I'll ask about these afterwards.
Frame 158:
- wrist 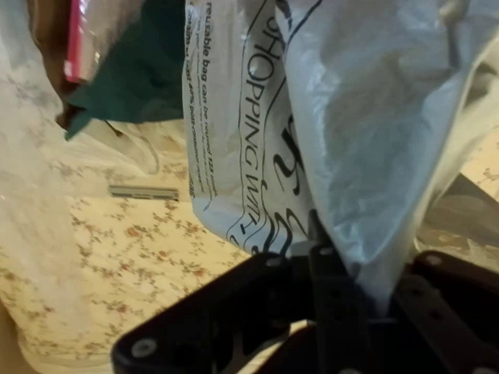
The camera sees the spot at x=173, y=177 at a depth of 70.5 centimetres.
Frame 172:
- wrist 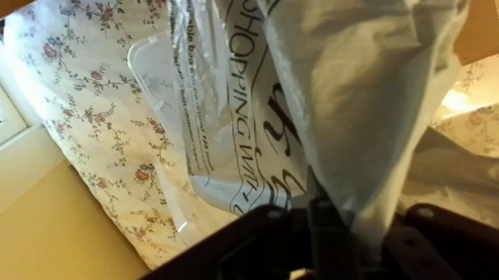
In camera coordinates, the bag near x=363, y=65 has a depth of 12.0 centimetres.
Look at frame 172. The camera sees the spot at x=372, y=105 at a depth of 11.9 centimetres.
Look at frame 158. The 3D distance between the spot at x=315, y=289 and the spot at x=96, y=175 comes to 87.4 centimetres.
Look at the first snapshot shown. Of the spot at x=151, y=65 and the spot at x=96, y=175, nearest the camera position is the spot at x=151, y=65.
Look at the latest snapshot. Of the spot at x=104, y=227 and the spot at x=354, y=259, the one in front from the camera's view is the spot at x=354, y=259.
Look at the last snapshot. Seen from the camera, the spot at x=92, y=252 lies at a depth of 106.1 centimetres.
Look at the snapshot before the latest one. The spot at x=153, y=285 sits 110.5 centimetres from the camera.
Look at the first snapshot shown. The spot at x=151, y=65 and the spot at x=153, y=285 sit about 82.5 centimetres from each other.
